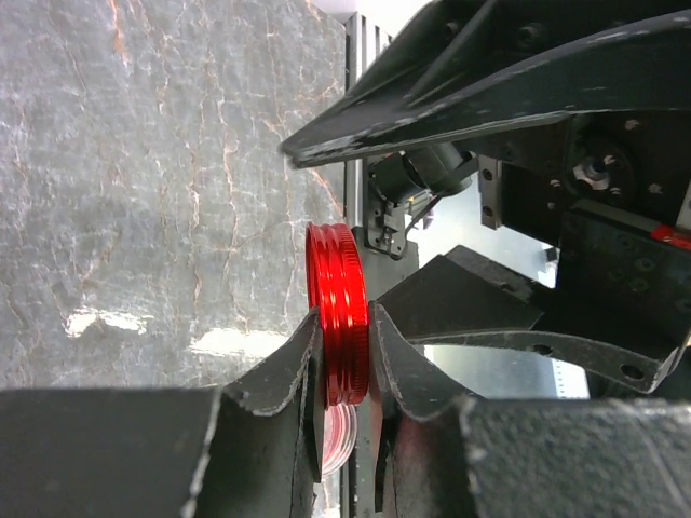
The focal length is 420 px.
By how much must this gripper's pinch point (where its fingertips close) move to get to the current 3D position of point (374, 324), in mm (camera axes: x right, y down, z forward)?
(8, 0, -29)

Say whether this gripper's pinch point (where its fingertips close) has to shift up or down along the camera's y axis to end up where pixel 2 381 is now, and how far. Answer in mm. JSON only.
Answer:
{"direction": "down", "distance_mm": 61}

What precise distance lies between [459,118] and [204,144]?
0.369 meters

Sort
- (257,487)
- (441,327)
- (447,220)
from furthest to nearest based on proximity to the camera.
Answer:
1. (447,220)
2. (441,327)
3. (257,487)

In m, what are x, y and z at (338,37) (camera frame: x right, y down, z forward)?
(-0.020, -0.333, 0.626)

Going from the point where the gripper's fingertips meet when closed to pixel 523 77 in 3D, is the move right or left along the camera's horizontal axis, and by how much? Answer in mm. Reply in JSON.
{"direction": "right", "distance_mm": 45}

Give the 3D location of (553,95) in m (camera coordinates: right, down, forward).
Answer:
(0.051, -0.042, 0.107)

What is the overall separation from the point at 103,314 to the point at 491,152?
12.04 inches

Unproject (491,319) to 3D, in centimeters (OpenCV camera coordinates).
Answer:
(5.7, 2.4, 17.4)

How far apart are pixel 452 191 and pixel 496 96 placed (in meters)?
0.393

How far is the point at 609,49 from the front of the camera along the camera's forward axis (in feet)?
0.320

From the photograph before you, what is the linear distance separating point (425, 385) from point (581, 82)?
0.275 ft

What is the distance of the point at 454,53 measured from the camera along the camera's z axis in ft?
0.413

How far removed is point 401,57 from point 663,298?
4.85 inches

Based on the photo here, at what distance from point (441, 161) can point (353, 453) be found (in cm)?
32.8

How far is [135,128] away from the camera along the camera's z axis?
38.3 centimetres

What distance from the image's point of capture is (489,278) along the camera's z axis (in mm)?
192

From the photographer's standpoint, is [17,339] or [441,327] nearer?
[441,327]

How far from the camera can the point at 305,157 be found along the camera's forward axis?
12.4cm

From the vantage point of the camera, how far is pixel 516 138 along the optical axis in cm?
15.8

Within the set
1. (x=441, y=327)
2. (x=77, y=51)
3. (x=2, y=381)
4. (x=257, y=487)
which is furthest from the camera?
(x=77, y=51)

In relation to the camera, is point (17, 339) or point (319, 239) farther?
point (17, 339)

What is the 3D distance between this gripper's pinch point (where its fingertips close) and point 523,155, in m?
0.089

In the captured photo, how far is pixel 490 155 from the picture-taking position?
0.567 feet

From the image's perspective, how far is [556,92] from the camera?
107 mm

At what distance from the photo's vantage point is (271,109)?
49.9 cm

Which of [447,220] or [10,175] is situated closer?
[10,175]
